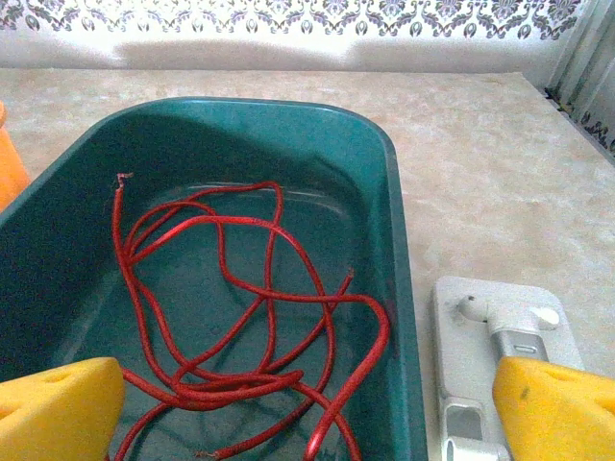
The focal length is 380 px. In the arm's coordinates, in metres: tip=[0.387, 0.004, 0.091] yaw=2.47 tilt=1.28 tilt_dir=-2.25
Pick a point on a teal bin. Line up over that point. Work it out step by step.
Teal bin: pixel (64, 302)
Going straight down, the gripper lands at: (310, 407)
Gap right in the picture ≈ -0.120 m
Gap up in the picture ≈ 0.069 m
Picture right, in the arm's axes = (cos(yaw), sin(yaw)) = (cos(2.47), sin(2.47)) = (-0.783, 0.622)
Picture up, in the arm's axes = (-sin(yaw), cos(yaw)) = (-0.622, -0.783)
Move = gap right × picture right + gap up × picture up = -0.120 × (-0.783, 0.622) + 0.069 × (-0.622, -0.783) = (0.051, -0.129) m
Goal = tip + move = (0.387, 0.004) + (0.051, -0.129) = (0.438, -0.125) m
Distance to move = √(0.051² + (-0.129)²) = 0.139 m
Lined up before moving (within 0.02 m)? 0.139 ≥ 0.02, so no
